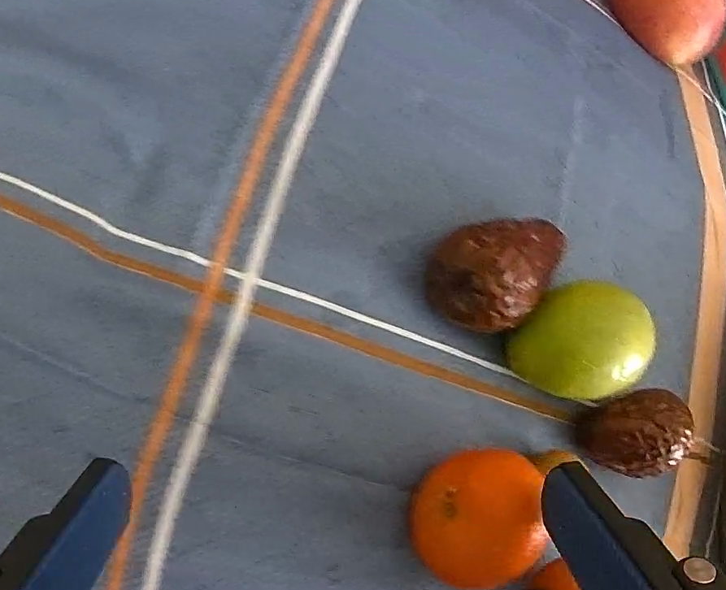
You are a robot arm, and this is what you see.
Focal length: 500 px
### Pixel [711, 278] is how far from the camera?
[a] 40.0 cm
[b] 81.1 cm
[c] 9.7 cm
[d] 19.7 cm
d

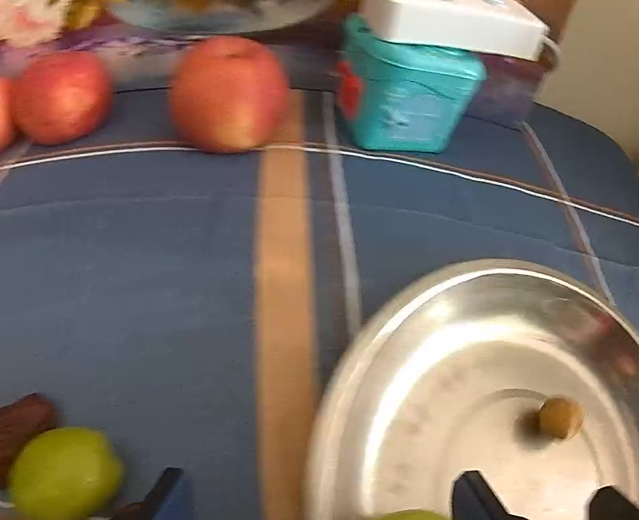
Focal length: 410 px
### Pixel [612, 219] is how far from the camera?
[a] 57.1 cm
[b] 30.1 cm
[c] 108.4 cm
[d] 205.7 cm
b

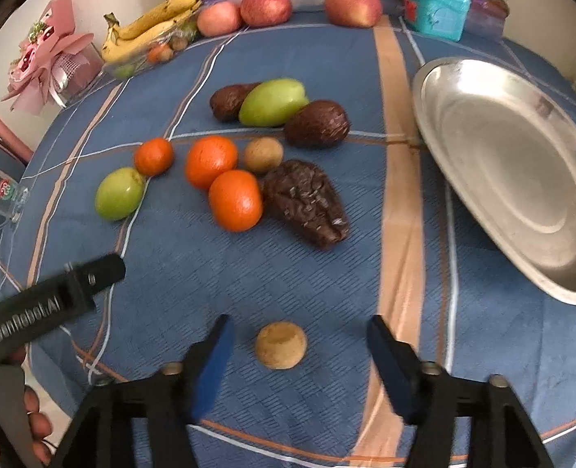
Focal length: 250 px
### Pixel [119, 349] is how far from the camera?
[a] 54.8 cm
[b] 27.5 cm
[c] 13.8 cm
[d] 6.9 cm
c

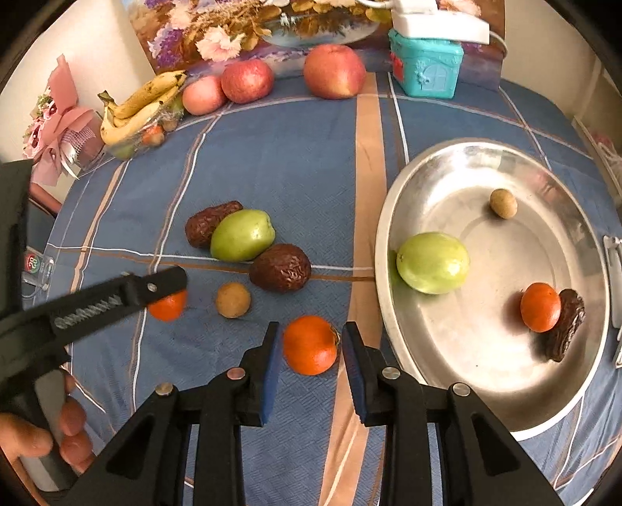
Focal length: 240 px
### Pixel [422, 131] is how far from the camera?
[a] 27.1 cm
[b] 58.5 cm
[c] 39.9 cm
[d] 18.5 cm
d

